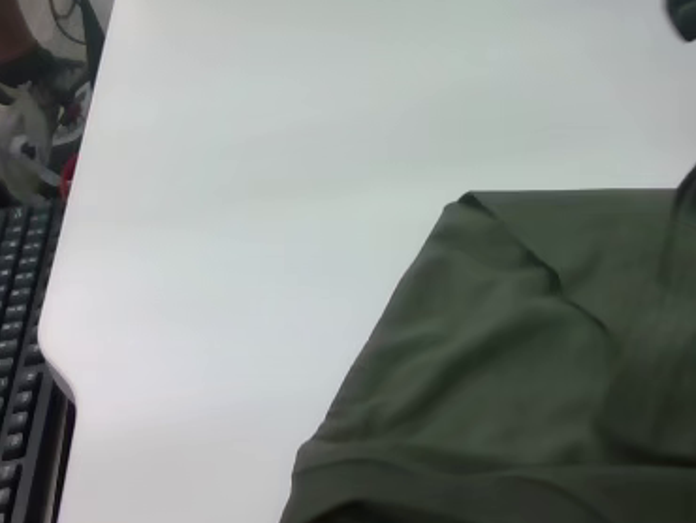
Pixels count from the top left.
Of the white table at (330, 115) and the surface at (427, 277), the one in front from the camera's view is the surface at (427, 277).
Of the surface at (450, 435) and the surface at (646, 36), the one in front from the camera's view is the surface at (450, 435).
Of the surface at (646, 14) and the surface at (168, 459), the one in front from the camera's view is the surface at (168, 459).
Of the surface at (254, 134) and the surface at (480, 341), the one in front from the camera's view is the surface at (480, 341).
